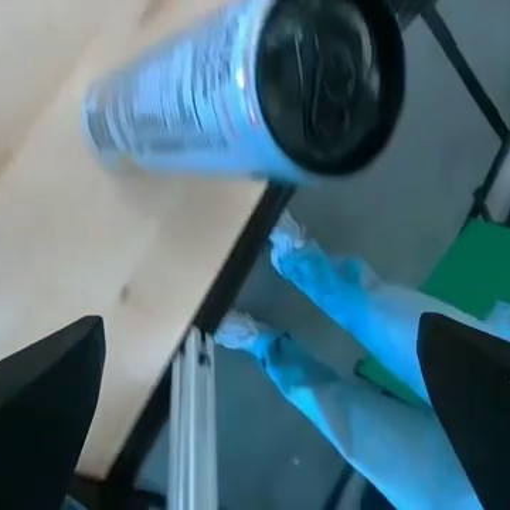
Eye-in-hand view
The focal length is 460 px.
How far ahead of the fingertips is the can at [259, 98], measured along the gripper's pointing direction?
2.4 cm.
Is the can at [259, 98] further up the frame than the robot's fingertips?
Yes.
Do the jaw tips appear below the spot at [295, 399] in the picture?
No.
